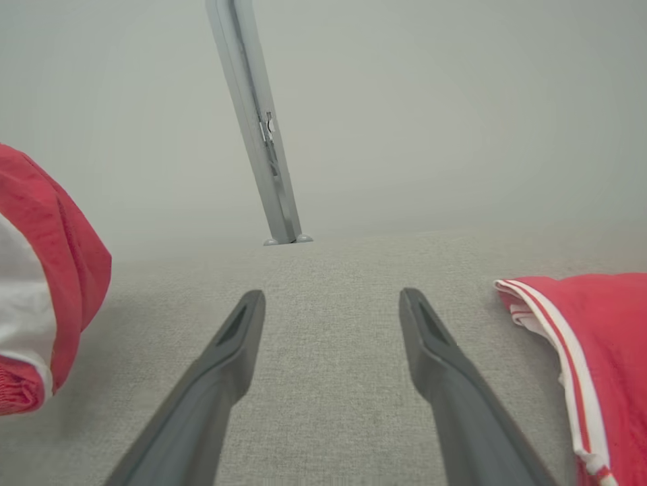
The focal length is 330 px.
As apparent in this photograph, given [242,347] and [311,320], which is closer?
[242,347]

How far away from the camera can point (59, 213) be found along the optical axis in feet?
0.782

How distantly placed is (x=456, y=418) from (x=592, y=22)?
0.681 meters

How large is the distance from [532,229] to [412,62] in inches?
13.95

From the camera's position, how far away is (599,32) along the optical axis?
500 millimetres

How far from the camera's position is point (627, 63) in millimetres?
509

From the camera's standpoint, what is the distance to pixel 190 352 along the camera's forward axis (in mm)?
271

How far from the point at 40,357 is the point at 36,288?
4.1 centimetres

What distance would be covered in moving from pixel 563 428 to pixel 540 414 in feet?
0.041

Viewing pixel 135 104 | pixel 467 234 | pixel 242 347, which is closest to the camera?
pixel 242 347

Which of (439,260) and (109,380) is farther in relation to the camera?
(439,260)

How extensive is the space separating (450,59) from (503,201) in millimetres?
276

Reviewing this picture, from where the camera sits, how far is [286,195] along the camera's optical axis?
0.723 metres

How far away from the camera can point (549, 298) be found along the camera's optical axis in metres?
0.213

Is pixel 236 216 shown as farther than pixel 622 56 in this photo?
Yes

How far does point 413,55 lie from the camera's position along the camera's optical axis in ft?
1.852

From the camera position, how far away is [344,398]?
20.9 cm

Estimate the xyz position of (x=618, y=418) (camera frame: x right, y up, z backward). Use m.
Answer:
(0.146, -0.086, -0.150)

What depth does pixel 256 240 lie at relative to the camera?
0.770 metres

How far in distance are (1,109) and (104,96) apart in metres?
0.254

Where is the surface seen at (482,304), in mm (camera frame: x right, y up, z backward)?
(133, -51, -271)

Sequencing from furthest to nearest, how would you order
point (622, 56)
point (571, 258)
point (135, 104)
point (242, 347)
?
point (135, 104)
point (622, 56)
point (571, 258)
point (242, 347)

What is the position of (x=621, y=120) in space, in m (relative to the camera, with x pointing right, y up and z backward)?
(0.497, 0.205, -0.545)
